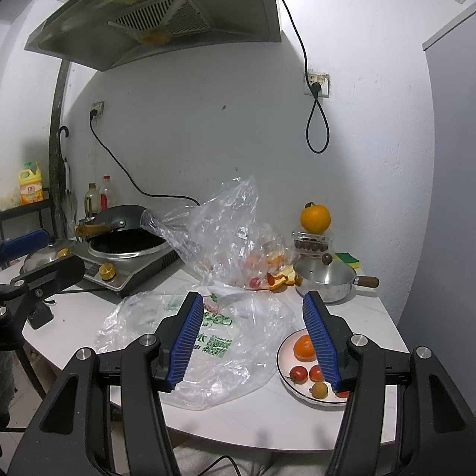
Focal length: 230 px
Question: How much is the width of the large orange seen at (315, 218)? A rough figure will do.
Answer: It's about 10 centimetres across.

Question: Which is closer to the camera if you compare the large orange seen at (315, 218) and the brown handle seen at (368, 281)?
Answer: The brown handle.

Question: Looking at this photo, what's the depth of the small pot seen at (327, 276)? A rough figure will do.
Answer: It's about 59 centimetres away.

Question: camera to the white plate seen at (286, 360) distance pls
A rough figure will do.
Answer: The depth is 33 centimetres.

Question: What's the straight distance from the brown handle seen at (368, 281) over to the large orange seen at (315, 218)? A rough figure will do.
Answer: About 25 centimetres, straight-line.

